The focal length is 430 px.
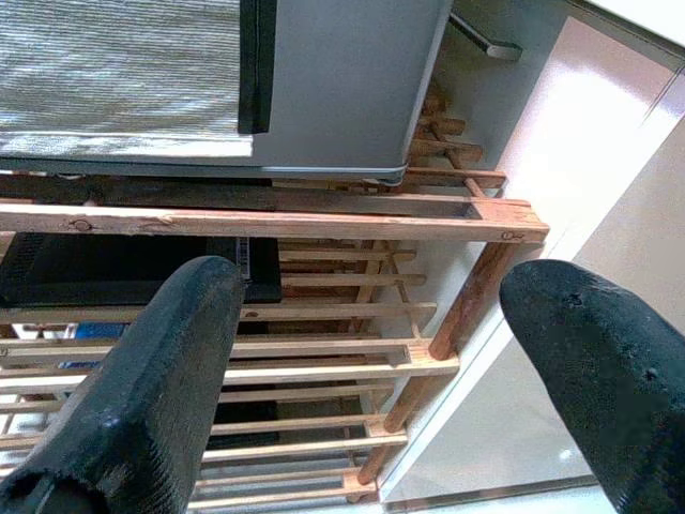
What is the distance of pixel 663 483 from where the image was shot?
59mm

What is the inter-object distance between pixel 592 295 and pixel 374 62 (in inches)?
7.15

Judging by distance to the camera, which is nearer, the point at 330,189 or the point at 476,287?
the point at 330,189

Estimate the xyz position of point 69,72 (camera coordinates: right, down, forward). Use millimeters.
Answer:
(-132, -86, 208)

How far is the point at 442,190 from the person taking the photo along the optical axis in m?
0.344

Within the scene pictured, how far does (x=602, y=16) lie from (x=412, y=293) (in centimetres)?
35.1

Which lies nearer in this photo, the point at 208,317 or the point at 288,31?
the point at 208,317

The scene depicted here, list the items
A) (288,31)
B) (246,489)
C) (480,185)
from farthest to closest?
(246,489) → (480,185) → (288,31)

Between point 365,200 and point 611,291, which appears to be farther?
point 365,200

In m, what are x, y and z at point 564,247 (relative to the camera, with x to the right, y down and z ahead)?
(0.153, -0.003, 0.298)

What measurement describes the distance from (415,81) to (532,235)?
0.147 metres

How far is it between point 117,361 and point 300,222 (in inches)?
7.89

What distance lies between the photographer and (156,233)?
0.833 ft

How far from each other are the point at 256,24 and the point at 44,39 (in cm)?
9.6

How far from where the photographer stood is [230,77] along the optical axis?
21.8 cm

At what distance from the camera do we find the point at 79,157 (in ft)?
0.781

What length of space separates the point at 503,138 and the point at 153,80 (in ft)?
0.922

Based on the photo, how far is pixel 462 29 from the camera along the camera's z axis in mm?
382

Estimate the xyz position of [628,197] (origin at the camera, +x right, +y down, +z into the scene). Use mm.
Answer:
(166, -31, 249)

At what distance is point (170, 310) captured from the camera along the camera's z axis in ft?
0.237

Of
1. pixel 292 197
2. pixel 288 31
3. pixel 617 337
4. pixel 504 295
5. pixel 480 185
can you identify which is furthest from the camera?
pixel 480 185

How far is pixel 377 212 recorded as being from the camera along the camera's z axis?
0.949 feet

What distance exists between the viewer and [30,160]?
0.237 m
